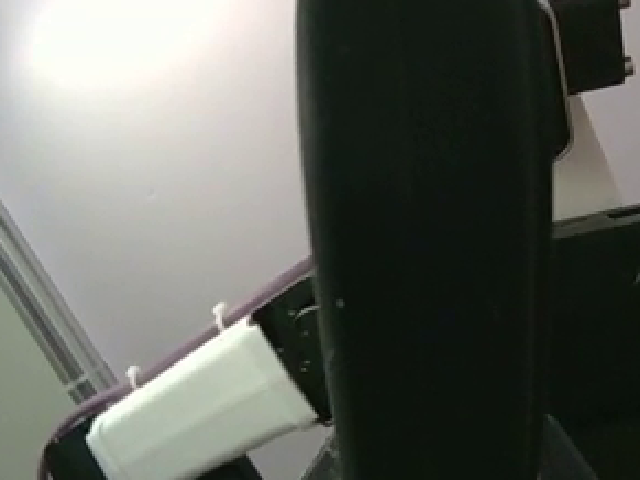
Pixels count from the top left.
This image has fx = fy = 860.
Say which is nearer to the lens: the spot at pixel (x=568, y=353) or the spot at pixel (x=330, y=122). Answer: The spot at pixel (x=330, y=122)
Depth of the spot at pixel (x=451, y=214) from the viewer? Answer: 5.1 centimetres
Going by depth from the camera, is the spot at pixel (x=148, y=14) the nearer one relative to the spot at pixel (x=489, y=476)? Answer: Nope
Estimate how far from the lens the spot at pixel (x=14, y=179) is. Answer: 89.6 centimetres
Quick one: depth of the spot at pixel (x=139, y=461)? Answer: 46.2 centimetres
